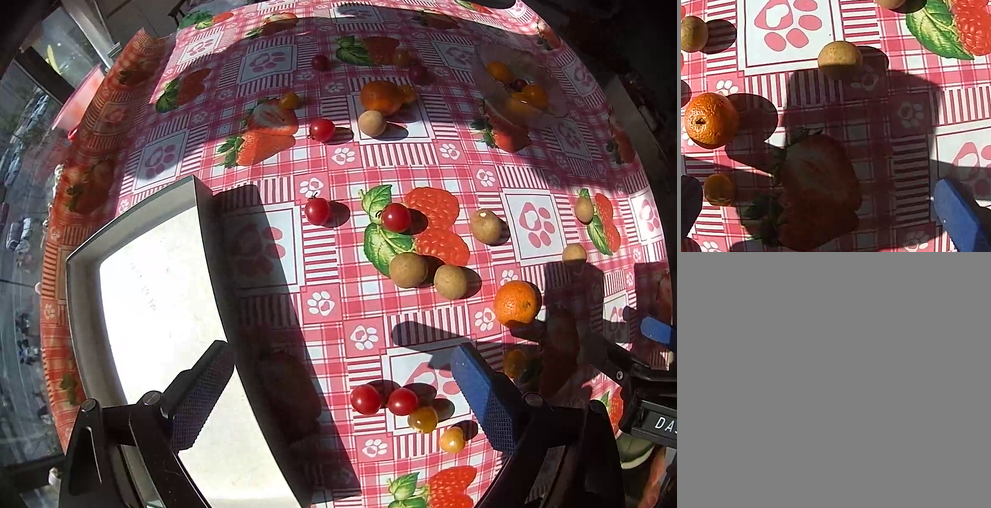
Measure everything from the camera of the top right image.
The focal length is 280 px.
**Question:** Depth estimate for the spot at pixel column 816, row 201, please. [cm] Leave out the unit.
**Answer:** 18.5

**Question:** Depth estimate for the spot at pixel column 855, row 93, please. [cm] Leave out the unit.
**Answer:** 18.4

**Question:** how far apart the spot at pixel column 816, row 201 and the spot at pixel column 912, row 21
[cm] Leave out the unit.
**Answer:** 14.4

**Question:** distance camera the spot at pixel column 730, row 217
[cm] Leave out the unit.
**Answer:** 18.5

**Question:** Where along the depth axis is the spot at pixel column 974, row 166, counting from the camera (cm)? Leave out the unit.
**Answer:** 18.5

**Question:** What depth does the camera see the spot at pixel column 893, row 220 at (cm)? Leave out the unit.
**Answer:** 18.5

